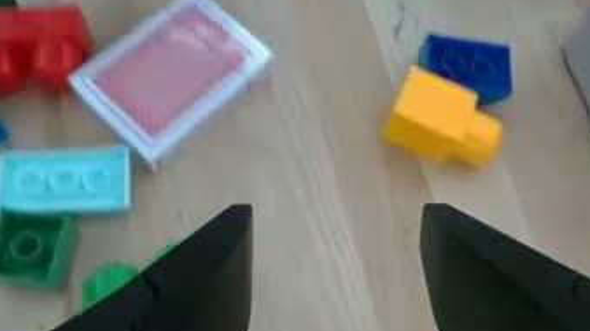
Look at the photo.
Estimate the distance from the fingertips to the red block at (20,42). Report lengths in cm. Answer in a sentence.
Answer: The gap from the gripper tips to the red block at (20,42) is around 24.5 cm.
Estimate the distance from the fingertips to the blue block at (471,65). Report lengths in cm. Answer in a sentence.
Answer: The gap from the gripper tips to the blue block at (471,65) is around 23.1 cm.
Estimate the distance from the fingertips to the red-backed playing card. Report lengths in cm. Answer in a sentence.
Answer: The gap from the gripper tips to the red-backed playing card is around 21.3 cm.
